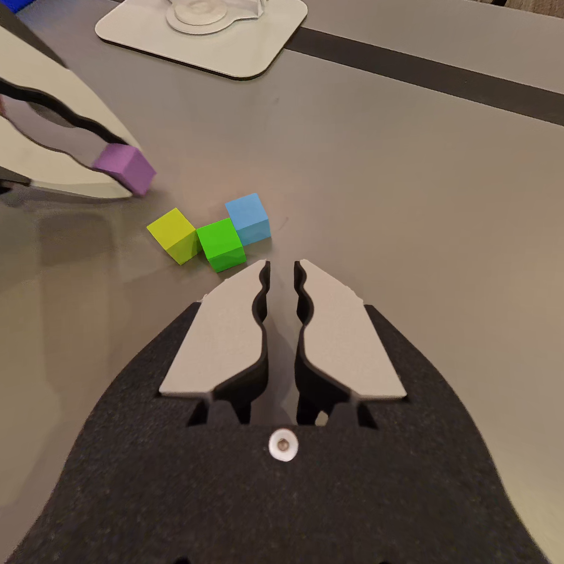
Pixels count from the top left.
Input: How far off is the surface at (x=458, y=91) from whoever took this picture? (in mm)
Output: 244 mm
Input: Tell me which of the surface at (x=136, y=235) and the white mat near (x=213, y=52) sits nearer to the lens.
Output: the surface at (x=136, y=235)
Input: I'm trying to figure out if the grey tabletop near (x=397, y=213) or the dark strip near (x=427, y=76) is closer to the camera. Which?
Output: the grey tabletop
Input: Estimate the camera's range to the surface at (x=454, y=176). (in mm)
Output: 207 mm
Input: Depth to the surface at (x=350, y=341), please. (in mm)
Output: 78 mm
